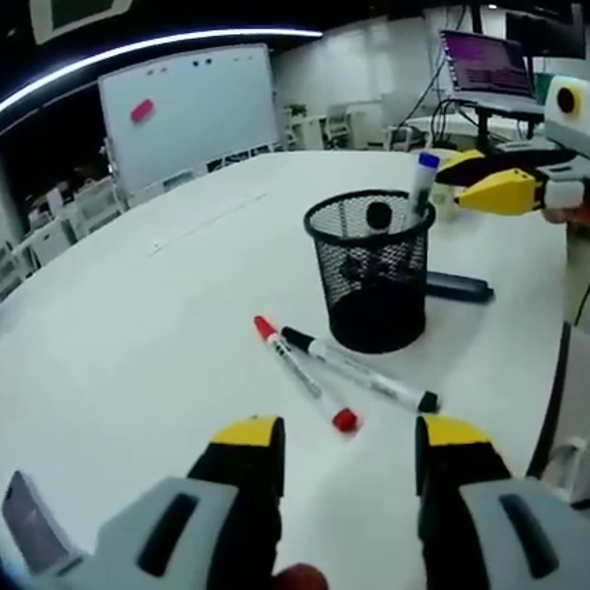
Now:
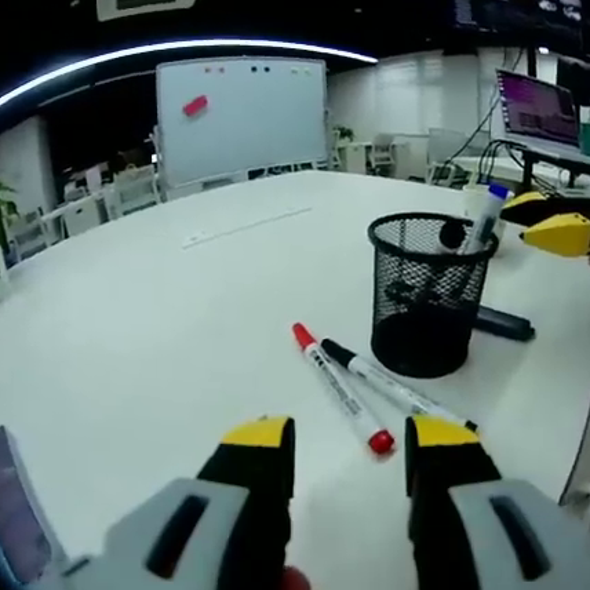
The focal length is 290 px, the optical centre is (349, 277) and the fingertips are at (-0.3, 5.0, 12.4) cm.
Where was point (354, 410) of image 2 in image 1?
[315, 393]
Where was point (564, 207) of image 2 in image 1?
[504, 163]
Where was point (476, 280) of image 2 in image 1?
[421, 250]
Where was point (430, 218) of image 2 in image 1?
[369, 195]
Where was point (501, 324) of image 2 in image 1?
[457, 289]
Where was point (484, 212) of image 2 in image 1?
[416, 184]
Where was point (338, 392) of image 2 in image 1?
[300, 377]
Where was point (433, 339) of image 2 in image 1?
[388, 314]
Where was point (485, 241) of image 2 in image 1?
[423, 213]
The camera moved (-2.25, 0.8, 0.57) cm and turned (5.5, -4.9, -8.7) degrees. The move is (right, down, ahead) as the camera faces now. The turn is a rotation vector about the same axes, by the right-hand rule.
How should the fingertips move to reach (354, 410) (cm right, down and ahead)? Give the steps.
Match in image 1: (315, 393)
Lens distortion: too large to triangulate
Estimated depth ≈ 16.6 cm
Right of the camera ≈ 0.3 cm
Down from the camera ≈ 8.2 cm
From the fingertips = (right, down, depth) − fingertips = (0.3, 8.2, 16.6) − (-0.3, 5.0, 12.4) = (0.6, 3.2, 4.2) cm
Between the fingers? no
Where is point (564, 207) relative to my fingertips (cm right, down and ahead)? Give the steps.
Match in image 1: (504, 163)
Lens distortion: too large to triangulate
Estimated depth ≈ 19.8 cm
Right of the camera ≈ 18.8 cm
Down from the camera ≈ -6.2 cm
From the fingertips = (right, down, depth) − fingertips = (18.8, -6.2, 19.8) − (-0.3, 5.0, 12.4) = (19.1, -11.2, 7.4) cm
Between the fingers? no
